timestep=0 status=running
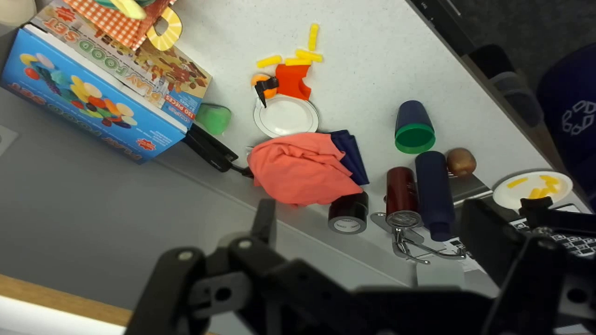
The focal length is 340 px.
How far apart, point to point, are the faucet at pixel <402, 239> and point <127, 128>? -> About 89.7 cm
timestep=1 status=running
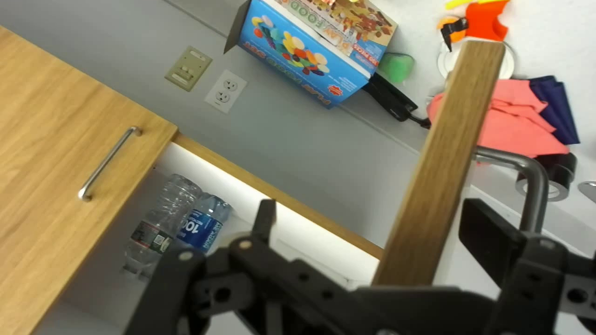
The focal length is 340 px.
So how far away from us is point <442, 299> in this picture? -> About 9.2 cm
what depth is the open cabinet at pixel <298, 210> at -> About 49.9 cm
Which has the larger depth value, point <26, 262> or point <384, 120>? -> Point <384, 120>
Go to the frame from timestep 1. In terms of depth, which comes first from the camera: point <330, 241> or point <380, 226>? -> Point <330, 241>
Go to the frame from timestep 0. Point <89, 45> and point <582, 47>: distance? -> About 185.7 cm
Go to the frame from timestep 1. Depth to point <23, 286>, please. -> About 37.4 cm
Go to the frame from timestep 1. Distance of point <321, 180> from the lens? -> About 88.9 cm
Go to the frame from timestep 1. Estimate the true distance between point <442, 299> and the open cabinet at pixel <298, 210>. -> About 41.0 cm
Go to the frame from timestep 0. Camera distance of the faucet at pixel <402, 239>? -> About 115.1 cm
